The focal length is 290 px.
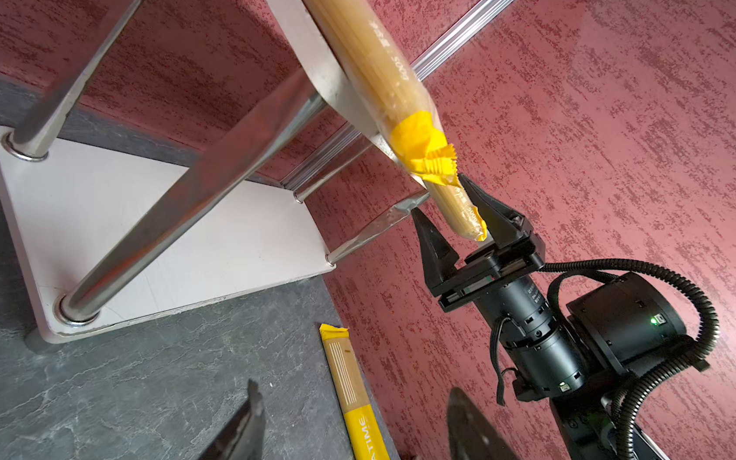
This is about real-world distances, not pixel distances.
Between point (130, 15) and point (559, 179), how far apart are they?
69.5cm

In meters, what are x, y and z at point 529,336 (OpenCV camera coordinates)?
(0.143, 0.089, 0.268)

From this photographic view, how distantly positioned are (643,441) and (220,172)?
36.9 cm

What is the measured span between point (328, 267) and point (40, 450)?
0.470 m

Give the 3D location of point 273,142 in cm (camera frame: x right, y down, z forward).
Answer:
(-5.4, -4.6, 16.6)

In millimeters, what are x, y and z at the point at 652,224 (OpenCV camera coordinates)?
(512, -9, 554)

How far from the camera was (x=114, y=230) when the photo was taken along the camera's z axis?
29.6cm

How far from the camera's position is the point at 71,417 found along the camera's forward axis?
0.244 metres

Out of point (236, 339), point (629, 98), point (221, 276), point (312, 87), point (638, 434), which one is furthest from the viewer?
point (629, 98)

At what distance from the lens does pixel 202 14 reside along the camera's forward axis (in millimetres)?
420

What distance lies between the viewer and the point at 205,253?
381 mm

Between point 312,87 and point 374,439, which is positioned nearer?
point 312,87

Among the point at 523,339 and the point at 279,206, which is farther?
the point at 279,206

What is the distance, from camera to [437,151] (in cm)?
12.9

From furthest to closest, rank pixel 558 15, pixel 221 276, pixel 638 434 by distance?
pixel 558 15, pixel 221 276, pixel 638 434

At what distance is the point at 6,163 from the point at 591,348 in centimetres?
53.5

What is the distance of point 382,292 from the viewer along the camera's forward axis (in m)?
0.739

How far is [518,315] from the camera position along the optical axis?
10.60 inches

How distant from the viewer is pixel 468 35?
709 millimetres

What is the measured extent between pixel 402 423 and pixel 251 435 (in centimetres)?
72.3

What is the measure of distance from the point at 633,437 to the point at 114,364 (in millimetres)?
478

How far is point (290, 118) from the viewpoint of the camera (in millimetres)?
161

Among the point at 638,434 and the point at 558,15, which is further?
the point at 558,15
